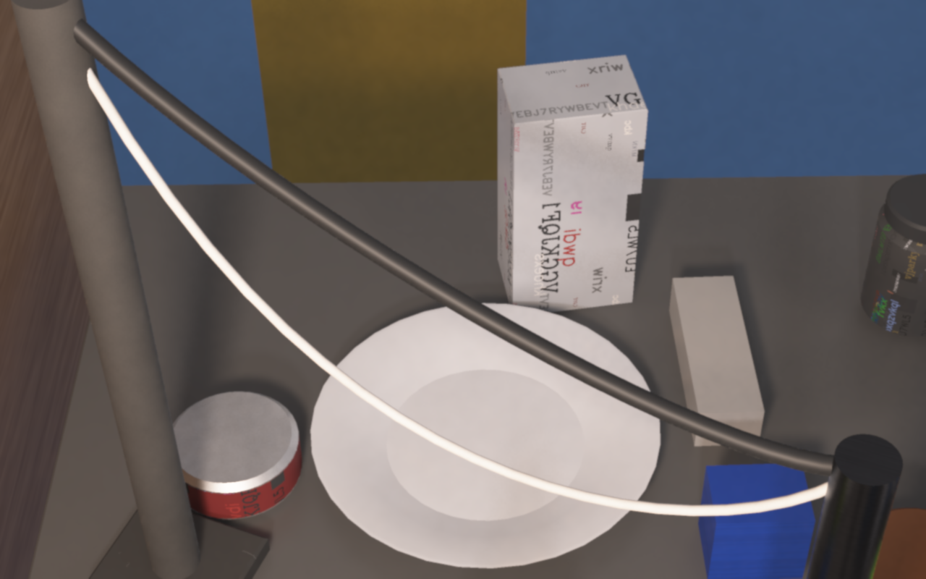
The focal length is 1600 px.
(1) Compared with the surface at (743,168), is the plate located at (489,421) closer to the camera? Reply YES or NO.
Solution: YES
(2) Give an estimate of the distance between the box located at (569,182) and the can located at (238,454). [metres]
Solution: 0.281
(3) Give the depth of the block located at (715,353) relative to the camera. [metres]
Solution: 1.072
(4) How distant is the plate located at (489,421) from the block located at (715,353) (metres)?
Solution: 0.158
(5) What is the distance between the camera and the box located at (569,182) (metres)?
Solution: 1.065
(6) Where along the depth axis is the can located at (238,454), counting from the camera (metres)?
Solution: 1.011
(7) Given the surface at (455,360) and the surface at (782,523), return the one farther from the camera.
Solution: surface at (455,360)
